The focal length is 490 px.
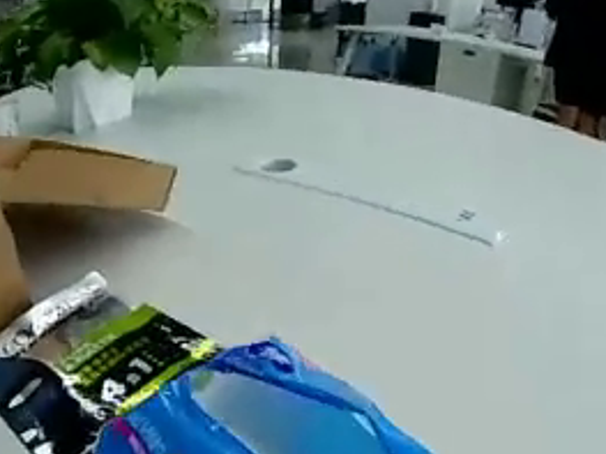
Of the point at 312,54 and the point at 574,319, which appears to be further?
the point at 312,54

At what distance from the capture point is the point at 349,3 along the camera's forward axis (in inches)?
227.21

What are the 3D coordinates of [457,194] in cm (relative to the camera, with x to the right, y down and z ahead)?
(15.6, -3.8, 49.0)

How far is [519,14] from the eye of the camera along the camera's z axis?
479.9cm

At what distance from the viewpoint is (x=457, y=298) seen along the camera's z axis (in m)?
0.322

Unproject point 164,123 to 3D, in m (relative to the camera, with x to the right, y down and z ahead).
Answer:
(-0.225, -0.181, 0.776)

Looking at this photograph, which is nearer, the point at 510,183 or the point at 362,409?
the point at 362,409

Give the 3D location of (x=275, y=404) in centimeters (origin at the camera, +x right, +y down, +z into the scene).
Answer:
(-1.0, 5.8, 15.2)

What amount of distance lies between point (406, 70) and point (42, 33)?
4.195m

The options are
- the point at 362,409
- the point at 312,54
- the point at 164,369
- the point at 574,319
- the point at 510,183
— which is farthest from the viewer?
the point at 312,54

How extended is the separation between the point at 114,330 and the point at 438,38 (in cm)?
335.4

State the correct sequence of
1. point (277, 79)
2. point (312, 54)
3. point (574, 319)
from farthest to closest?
point (312, 54)
point (277, 79)
point (574, 319)

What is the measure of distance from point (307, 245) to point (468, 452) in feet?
0.713

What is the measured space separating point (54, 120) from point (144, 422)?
0.960 metres

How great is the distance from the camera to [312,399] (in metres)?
0.150

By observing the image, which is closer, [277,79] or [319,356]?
[319,356]

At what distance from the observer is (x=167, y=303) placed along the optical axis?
12.67 inches

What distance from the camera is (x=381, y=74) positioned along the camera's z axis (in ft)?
14.189

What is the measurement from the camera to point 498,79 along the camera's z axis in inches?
118.30

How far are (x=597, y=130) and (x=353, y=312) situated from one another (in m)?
2.743

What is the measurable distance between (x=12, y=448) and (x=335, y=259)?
0.835 ft

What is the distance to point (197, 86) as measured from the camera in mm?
1073

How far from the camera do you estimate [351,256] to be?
1.210ft
